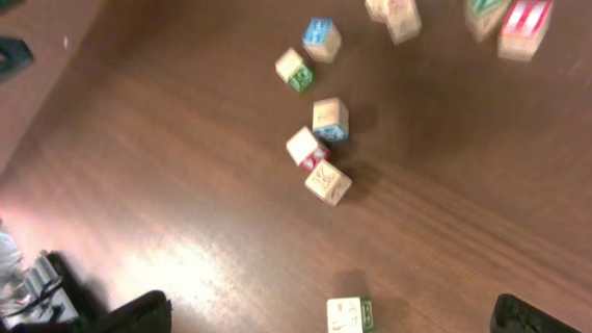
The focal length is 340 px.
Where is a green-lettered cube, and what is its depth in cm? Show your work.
Pixel: (349, 310)
Opposite edges: (328, 318), (372, 315)
Size in the image = √((372 - 328)² + (318 - 315)²) = 44 px
Real size ≈ 3.8 cm
Distance = focal length × real size / size in the image = 340 × 3.8 / 44 = 29.4 cm
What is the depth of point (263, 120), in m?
0.443
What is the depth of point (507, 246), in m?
0.276
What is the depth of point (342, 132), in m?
0.362
